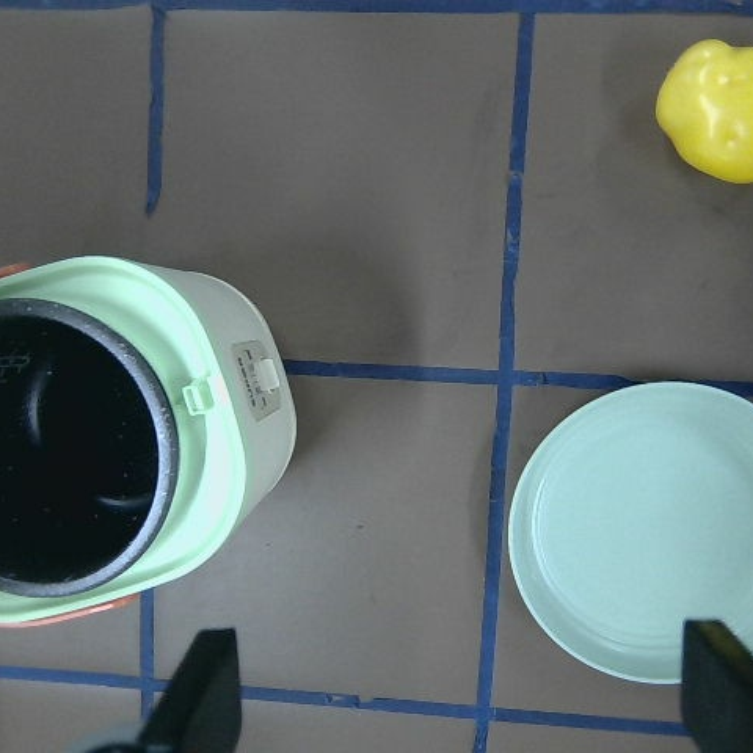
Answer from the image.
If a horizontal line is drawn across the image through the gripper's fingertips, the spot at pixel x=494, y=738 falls below it.
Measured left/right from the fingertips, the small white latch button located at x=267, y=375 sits 9 cm to the left.
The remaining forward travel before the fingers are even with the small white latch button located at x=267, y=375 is 27 cm.
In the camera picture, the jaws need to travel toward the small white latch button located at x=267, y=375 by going up.
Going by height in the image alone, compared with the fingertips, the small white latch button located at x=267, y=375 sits higher.
